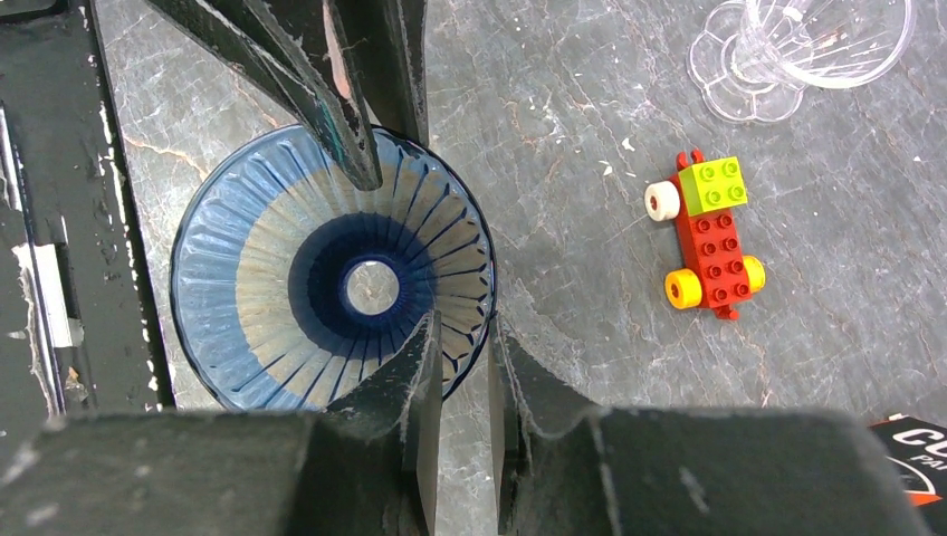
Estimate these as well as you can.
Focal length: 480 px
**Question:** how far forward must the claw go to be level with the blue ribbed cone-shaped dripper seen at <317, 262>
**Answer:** approximately 37 millimetres

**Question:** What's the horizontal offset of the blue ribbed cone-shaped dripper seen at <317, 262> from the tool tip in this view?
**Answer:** 57 millimetres to the left

